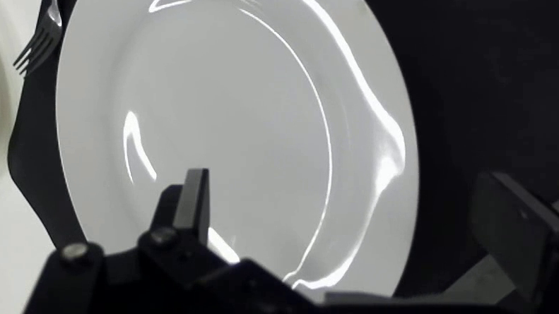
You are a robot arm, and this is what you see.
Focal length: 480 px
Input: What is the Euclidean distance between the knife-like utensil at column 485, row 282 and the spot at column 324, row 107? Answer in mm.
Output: 99 mm
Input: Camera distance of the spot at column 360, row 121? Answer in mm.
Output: 208 mm
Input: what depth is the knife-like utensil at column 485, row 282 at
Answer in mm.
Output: 209 mm
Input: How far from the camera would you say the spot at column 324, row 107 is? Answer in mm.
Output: 223 mm
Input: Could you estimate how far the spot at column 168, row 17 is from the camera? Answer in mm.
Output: 268 mm
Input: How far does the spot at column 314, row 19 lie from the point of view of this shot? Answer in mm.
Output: 209 mm
